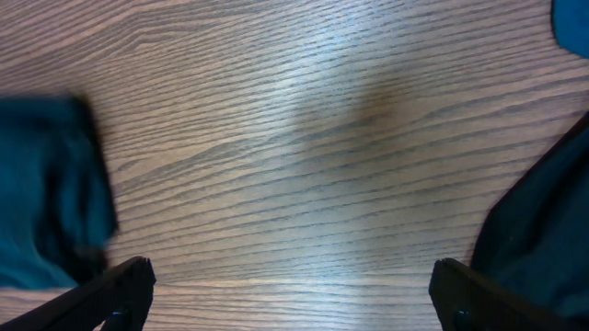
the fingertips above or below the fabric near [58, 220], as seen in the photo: below
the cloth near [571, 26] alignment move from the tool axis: 148 mm right, then 72 mm up
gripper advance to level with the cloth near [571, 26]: 103 mm
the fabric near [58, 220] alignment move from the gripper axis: 211 mm left, then 85 mm down
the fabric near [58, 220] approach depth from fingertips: 148 mm
